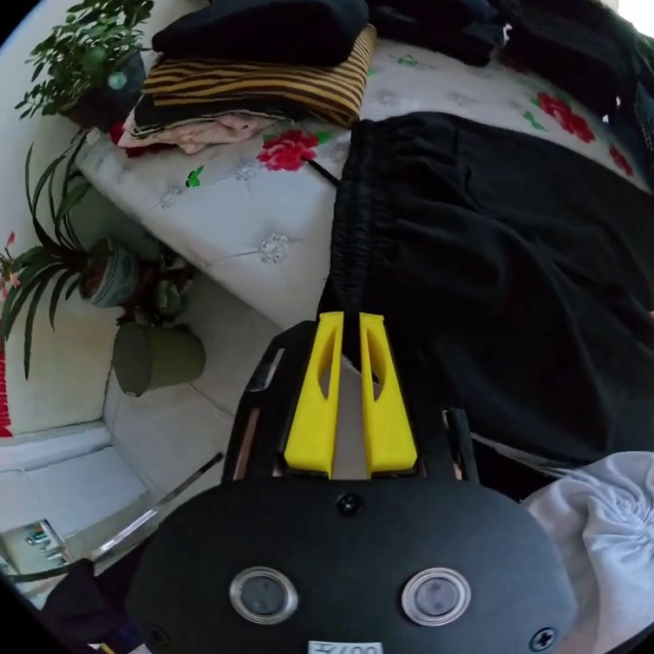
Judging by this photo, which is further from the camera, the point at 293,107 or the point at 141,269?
the point at 141,269

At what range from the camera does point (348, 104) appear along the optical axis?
22.5 cm

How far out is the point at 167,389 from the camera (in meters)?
1.206

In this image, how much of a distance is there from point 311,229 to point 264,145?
16.7cm

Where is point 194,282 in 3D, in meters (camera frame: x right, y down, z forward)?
(-0.715, -0.229, 1.201)

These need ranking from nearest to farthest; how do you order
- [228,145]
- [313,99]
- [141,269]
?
1. [313,99]
2. [228,145]
3. [141,269]

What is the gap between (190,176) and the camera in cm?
28.5

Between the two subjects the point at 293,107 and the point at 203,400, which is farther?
the point at 203,400

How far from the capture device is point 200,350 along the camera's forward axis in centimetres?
114.5

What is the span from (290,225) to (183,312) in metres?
1.201

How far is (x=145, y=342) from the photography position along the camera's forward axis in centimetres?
84.0

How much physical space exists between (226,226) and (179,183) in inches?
5.30

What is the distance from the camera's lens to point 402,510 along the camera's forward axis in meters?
0.045

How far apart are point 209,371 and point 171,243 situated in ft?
3.317

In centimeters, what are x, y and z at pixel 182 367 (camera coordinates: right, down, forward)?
(-66.6, 18.8, 101.6)

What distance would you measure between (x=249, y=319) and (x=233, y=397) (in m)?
0.392

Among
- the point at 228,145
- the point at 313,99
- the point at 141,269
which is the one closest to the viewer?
the point at 313,99

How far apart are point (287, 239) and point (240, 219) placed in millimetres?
70

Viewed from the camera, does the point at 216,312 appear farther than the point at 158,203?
Yes

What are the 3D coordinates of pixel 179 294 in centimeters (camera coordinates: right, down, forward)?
(-76.8, -15.8, 114.5)

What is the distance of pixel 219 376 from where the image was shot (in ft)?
3.832

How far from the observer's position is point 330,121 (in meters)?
0.259

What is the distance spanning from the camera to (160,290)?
1063 mm
